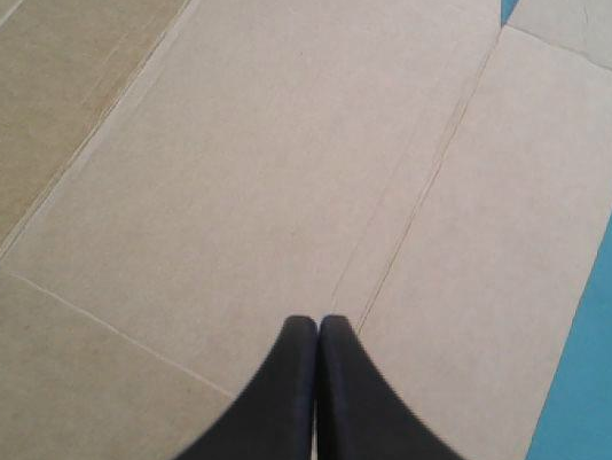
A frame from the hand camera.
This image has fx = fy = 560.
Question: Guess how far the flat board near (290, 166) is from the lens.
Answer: Approx. 326 mm.

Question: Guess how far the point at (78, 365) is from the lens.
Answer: Approx. 288 mm.

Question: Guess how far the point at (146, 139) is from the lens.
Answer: Approx. 326 mm.

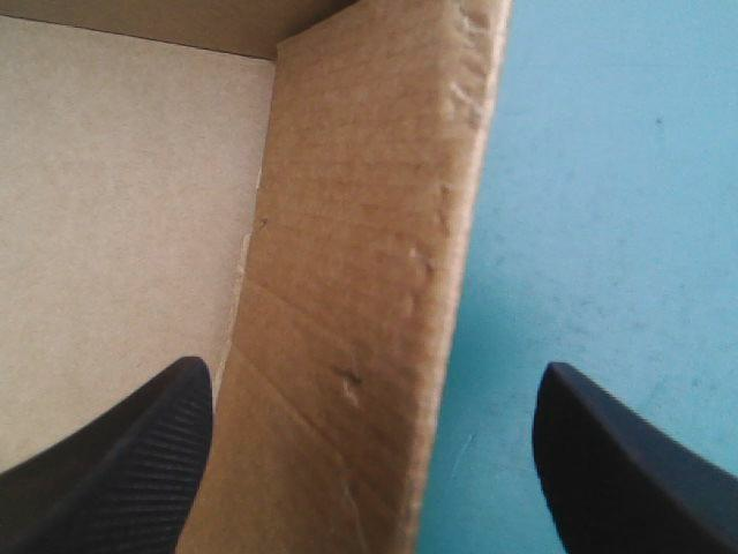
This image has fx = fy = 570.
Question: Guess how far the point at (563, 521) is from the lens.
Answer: Approx. 107 mm.

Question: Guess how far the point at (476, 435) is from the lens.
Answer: Approx. 196 mm.

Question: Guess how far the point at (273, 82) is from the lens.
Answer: Approx. 203 mm.

